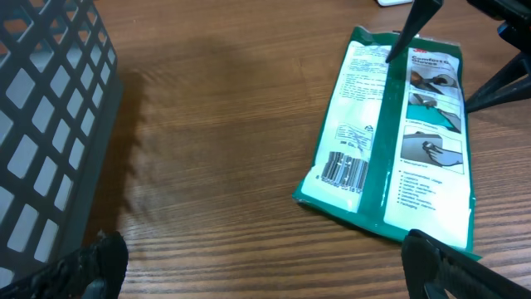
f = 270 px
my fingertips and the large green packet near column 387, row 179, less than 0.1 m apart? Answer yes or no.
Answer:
no
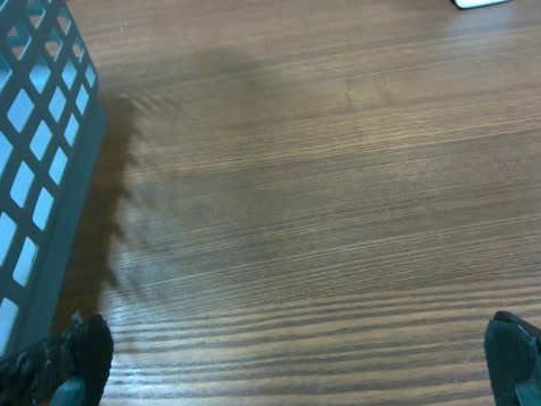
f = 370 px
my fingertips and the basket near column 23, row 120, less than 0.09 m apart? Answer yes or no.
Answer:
no
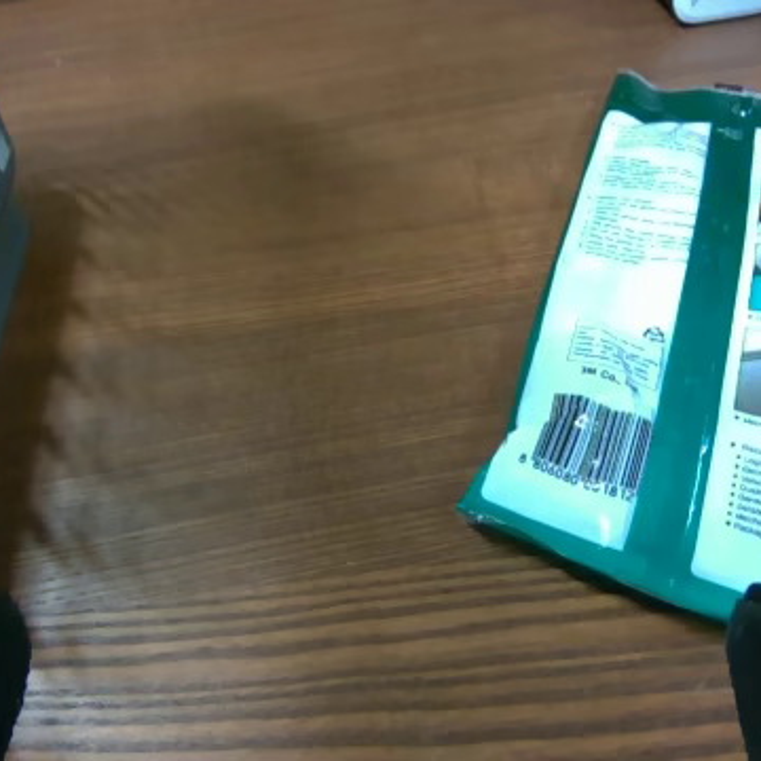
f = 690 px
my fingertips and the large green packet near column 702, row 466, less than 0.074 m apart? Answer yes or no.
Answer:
no
